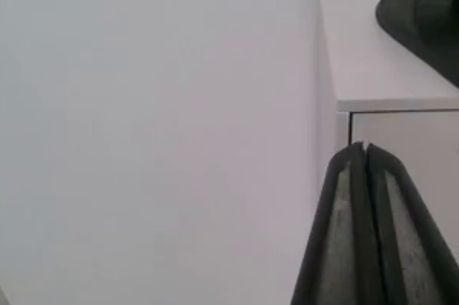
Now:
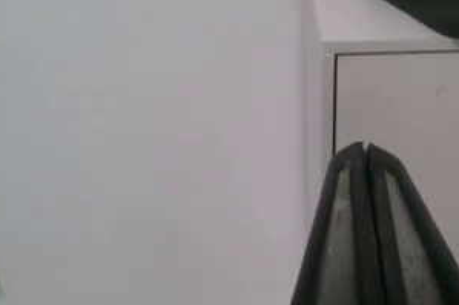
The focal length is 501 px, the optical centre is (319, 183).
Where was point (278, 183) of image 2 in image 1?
[290, 212]
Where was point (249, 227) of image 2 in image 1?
[260, 255]
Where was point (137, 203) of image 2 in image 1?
[146, 229]
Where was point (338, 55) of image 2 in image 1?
[353, 113]
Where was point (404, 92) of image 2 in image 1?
[423, 150]
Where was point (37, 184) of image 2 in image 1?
[46, 210]
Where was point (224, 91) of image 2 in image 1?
[236, 121]
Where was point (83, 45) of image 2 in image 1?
[93, 74]
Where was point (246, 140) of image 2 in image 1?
[258, 169]
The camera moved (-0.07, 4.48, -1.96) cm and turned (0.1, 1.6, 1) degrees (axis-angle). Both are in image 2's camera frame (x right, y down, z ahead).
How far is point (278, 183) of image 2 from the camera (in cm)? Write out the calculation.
Same point in image 1: (290, 212)
Lens distortion: small
With the camera's turn undone = (290, 212) rotated by (-0.1, -1.6, -1) degrees = (276, 214)
Disparity in y = 214 - 183 = 31 px
Pixels from centre = 214 - 183 = 31 px
Depth = (focal length * move down - pixels from centre * move ahead) / disparity = (501 * 4.48 - 31 * (-1.96)) / 31 = (2244.48 - (-60.76)) / 31 = 2305.24 / 31 = 74.4 cm
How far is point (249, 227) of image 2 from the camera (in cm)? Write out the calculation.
Same point in image 1: (260, 255)
Lens distortion: small
With the camera's turn undone = (260, 255) rotated by (-0.1, -1.6, -1) degrees = (247, 257)
Disparity in y = 257 - 227 = 30 px
Pixels from centre = 257 - 183 = 74 px
Depth = (focal length * move down - pixels from centre * move ahead) / disparity = (501 * 4.48 - 74 * (-1.96)) / 30 = (2244.48 - (-145.04)) / 30 = 2389.52 / 30 = 79.7 cm
